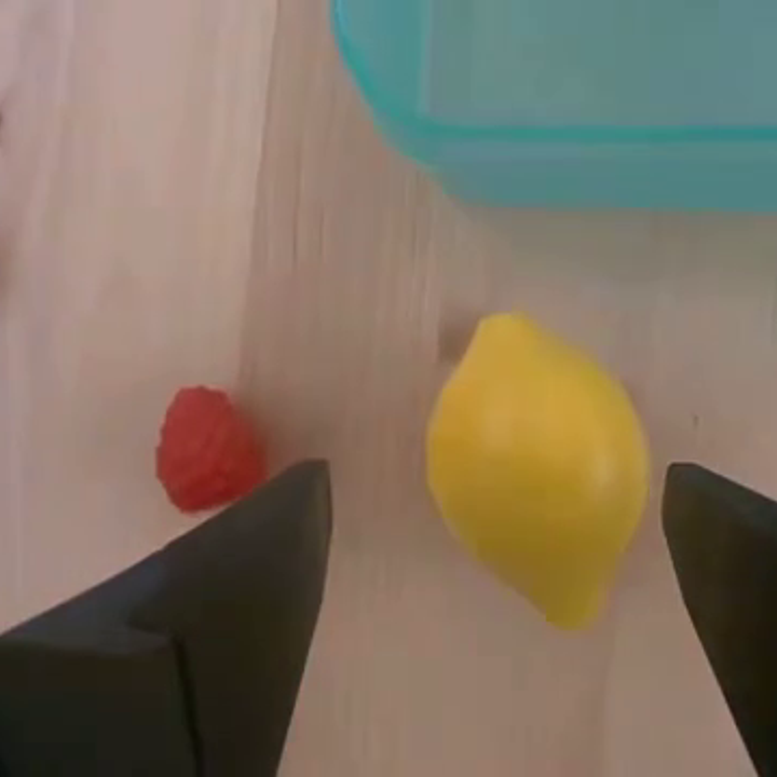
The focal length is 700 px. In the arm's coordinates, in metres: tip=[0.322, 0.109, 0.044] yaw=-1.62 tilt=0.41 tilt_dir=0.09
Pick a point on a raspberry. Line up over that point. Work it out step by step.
Raspberry: pixel (210, 447)
Going straight down, the gripper lands at: (504, 491)
Gap right in the picture ≈ -0.062 m
Gap up in the picture ≈ 0.006 m
Picture right, in the arm's axes = (cos(yaw), sin(yaw)) = (cos(-1.62), sin(-1.62)) = (-0.049, -0.999)
Picture up, in the arm's axes = (-sin(yaw), cos(yaw)) = (0.999, -0.049)
Move = gap right · picture right + gap up · picture up = -0.062 · (-0.049, -0.999) + 0.006 · (0.999, -0.049) = (0.009, 0.062) m
Goal = tip + move = (0.322, 0.109) + (0.009, 0.062) = (0.331, 0.171) m
Distance to move = √(0.009² + 0.062²) = 0.063 m
Lined up before moving (within 0.02 m)? 0.063 ≥ 0.02, so no
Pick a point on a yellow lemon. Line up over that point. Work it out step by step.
Yellow lemon: pixel (538, 465)
Going straight down, the gripper lands at: (504, 491)
Gap right in the picture ≈ 0.006 m
Gap up in the picture ≈ 0.004 m
Picture right, in the arm's axes = (cos(yaw), sin(yaw)) = (cos(-1.62), sin(-1.62)) = (-0.049, -0.999)
Picture up, in the arm's axes = (-sin(yaw), cos(yaw)) = (0.999, -0.049)
Move = gap right · picture right + gap up · picture up = 0.006 · (-0.049, -0.999) + 0.004 · (0.999, -0.049) = (0.004, -0.006) m
Goal = tip + move = (0.322, 0.109) + (0.004, -0.006) = (0.326, 0.103) m
Distance to move = √(0.004² + (-0.006)²) = 0.007 m
Lined up before moving (within 0.02 m)? 0.007 < 0.02, so yes
